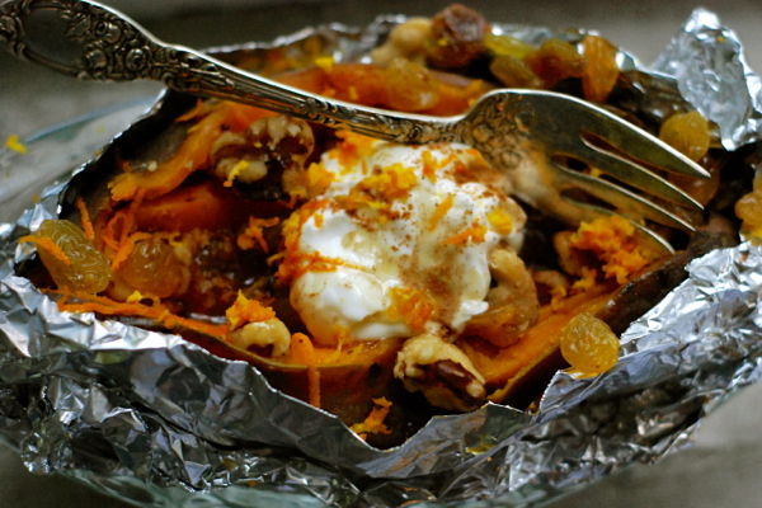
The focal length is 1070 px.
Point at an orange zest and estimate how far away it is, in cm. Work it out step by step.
Pixel: (614, 247)
Opposite edges: (579, 226), (645, 266)
Apparent size = sqrt((645 - 579)**2 + (266 - 226)**2) = 77 px
True size ~ 1.7 cm
Distance from the camera = focal length * true size / apparent size = 1070 * 1.7 / 77 = 23.6 cm
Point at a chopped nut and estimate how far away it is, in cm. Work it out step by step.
Pixel: (263, 149)
Opposite edges: (212, 164), (313, 135)
Apparent size = sqrt((313 - 212)**2 + (164 - 135)**2) = 105 px
True size ~ 2.2 cm
Distance from the camera = focal length * true size / apparent size = 1070 * 2.2 / 105 = 22.4 cm
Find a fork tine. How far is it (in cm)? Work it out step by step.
Pixel: (624, 200)
Opposite edges: (558, 165), (694, 229)
Apparent size = sqrt((694 - 558)**2 + (229 - 165)**2) = 150 px
True size ~ 3.3 cm
Distance from the camera = focal length * true size / apparent size = 1070 * 3.3 / 150 = 23.5 cm
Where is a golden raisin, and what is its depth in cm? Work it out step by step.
Pixel: (76, 255)
Opposite edges: (43, 221), (100, 290)
Apparent size = sqrt((100 - 43)**2 + (290 - 221)**2) = 89 px
True size ~ 1.8 cm
Distance from the camera = focal length * true size / apparent size = 1070 * 1.8 / 89 = 21.6 cm
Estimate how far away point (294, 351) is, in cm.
21.7
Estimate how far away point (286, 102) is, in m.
0.228
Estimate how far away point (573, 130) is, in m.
0.236
